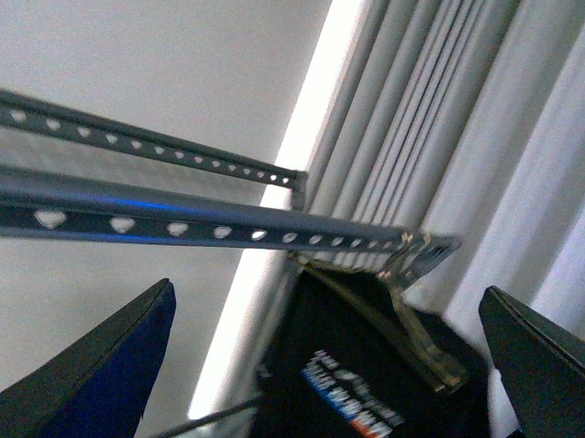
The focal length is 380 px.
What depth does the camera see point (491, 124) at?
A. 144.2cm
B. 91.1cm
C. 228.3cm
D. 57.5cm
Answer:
B
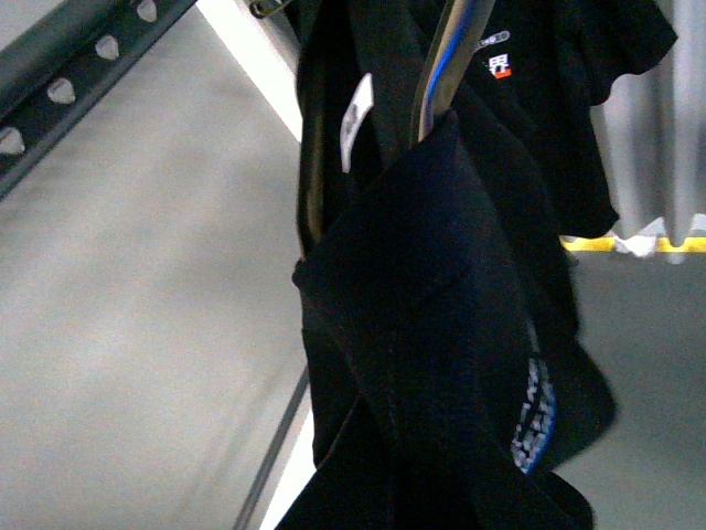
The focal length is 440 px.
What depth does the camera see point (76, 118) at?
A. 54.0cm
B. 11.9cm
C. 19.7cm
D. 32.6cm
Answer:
D
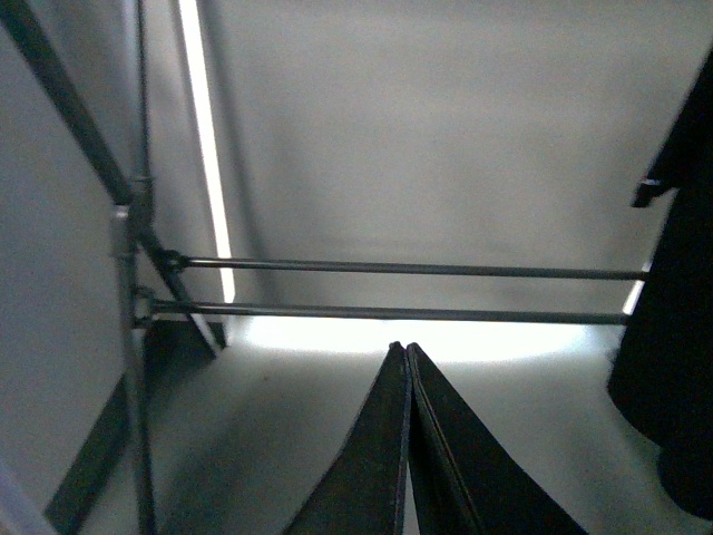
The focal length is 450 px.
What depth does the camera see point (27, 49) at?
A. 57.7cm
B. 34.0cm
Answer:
A
